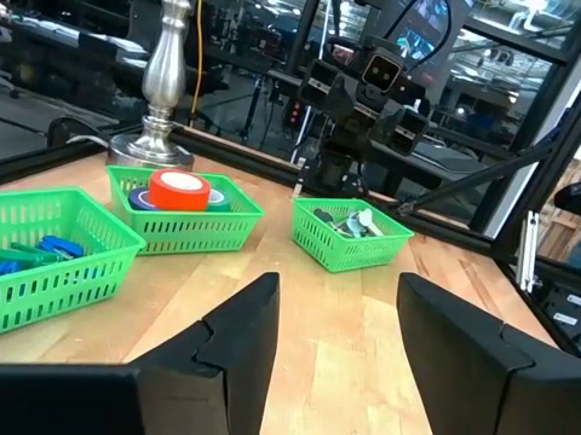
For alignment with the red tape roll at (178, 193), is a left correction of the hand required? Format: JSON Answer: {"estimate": true}
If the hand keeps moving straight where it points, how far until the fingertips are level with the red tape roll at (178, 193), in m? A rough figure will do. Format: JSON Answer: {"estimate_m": 0.28}
